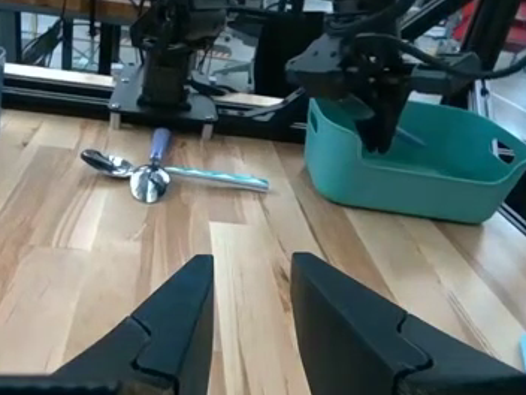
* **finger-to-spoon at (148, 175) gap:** 13.6 inches
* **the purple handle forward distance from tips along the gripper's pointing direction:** 16.9 inches
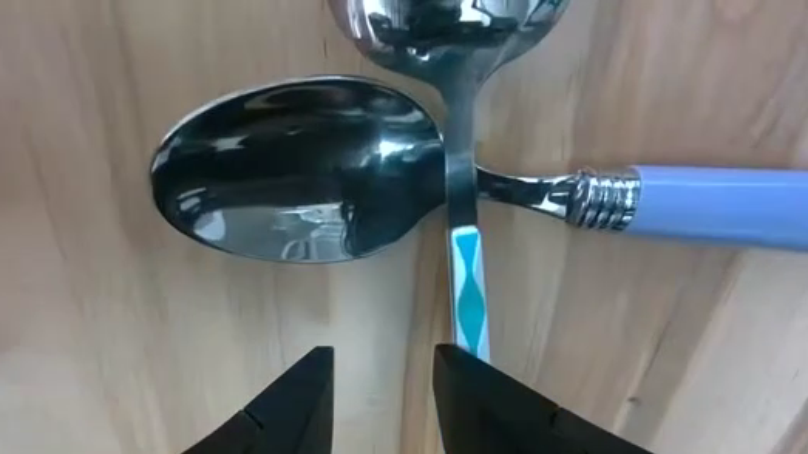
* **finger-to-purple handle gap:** 2.9 inches
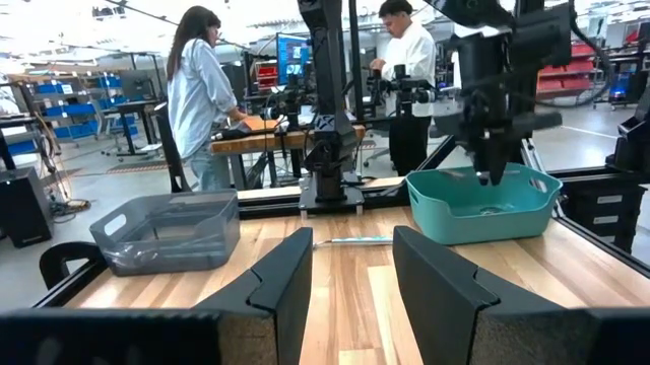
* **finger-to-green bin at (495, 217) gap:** 16.6 inches
